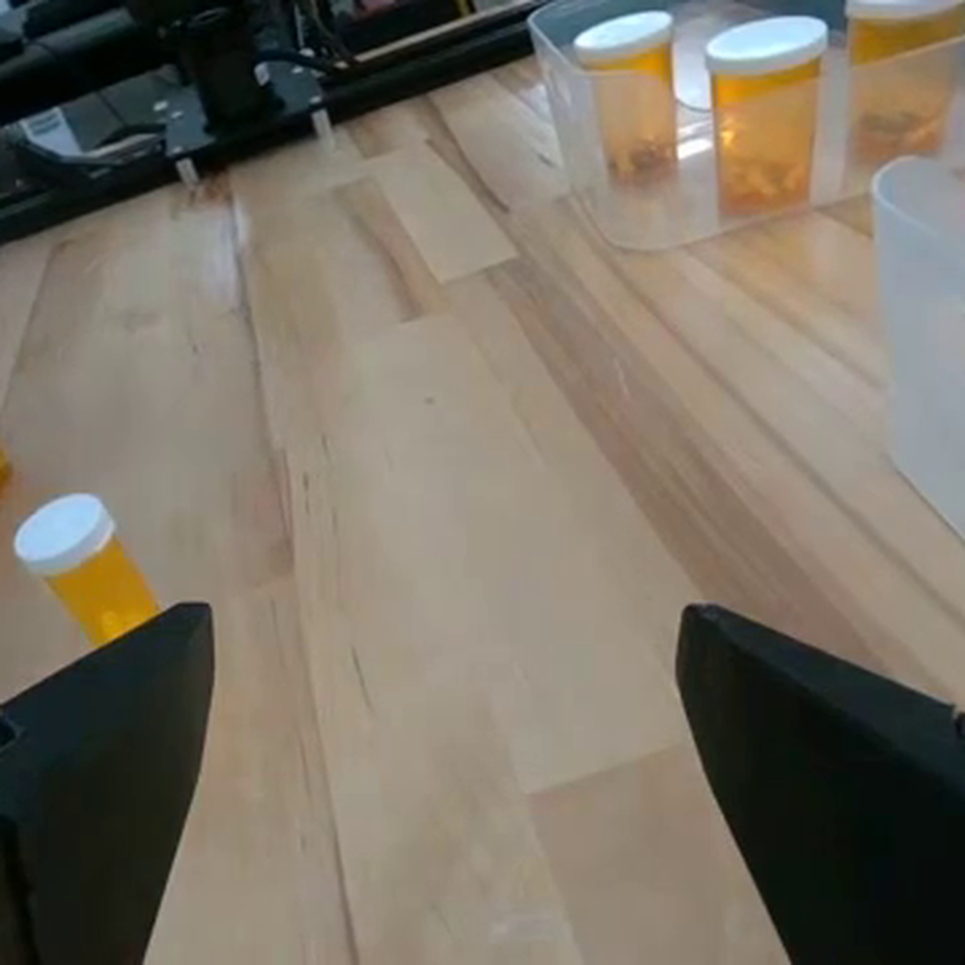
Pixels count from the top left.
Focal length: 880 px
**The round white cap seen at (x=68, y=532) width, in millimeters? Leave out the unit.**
25

